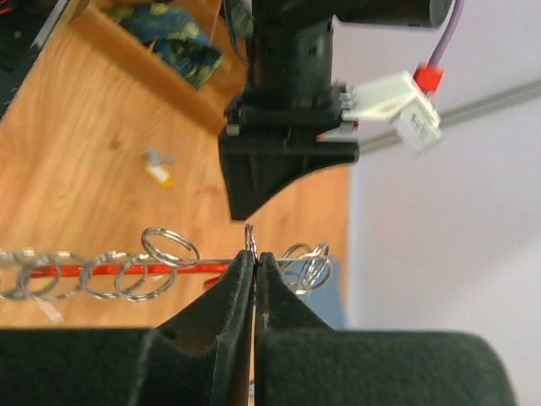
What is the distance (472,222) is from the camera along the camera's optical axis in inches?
31.71

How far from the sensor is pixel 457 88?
2.880 feet

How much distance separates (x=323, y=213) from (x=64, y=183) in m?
0.559

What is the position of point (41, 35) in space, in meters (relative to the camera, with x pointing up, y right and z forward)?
(0.191, -0.262, 0.456)

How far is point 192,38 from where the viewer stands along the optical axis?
1.816ft

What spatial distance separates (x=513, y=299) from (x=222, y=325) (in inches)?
30.30

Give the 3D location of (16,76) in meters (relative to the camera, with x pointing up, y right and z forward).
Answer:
(0.135, -0.270, 0.425)

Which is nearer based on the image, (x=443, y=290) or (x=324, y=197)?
(x=443, y=290)

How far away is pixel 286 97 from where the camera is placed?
0.908 feet

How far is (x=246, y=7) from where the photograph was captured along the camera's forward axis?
0.686m

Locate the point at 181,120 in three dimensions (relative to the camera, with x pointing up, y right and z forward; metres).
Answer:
(0.124, -0.133, 0.604)

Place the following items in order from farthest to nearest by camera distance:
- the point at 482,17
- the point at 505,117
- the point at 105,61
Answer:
the point at 505,117 → the point at 482,17 → the point at 105,61

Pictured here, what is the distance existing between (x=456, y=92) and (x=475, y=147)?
0.129 meters

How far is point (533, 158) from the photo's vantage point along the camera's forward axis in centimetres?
79.0

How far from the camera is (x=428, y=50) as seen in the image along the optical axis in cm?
80.7

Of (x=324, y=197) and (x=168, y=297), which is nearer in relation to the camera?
(x=168, y=297)

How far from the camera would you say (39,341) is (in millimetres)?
33

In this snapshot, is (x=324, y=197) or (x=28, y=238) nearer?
(x=28, y=238)

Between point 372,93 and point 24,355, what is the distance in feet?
0.927

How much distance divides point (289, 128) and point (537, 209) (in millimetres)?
672

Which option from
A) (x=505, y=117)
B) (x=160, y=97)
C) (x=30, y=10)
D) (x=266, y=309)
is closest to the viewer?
(x=266, y=309)

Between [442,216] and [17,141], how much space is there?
2.546 ft

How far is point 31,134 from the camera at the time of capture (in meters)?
0.423
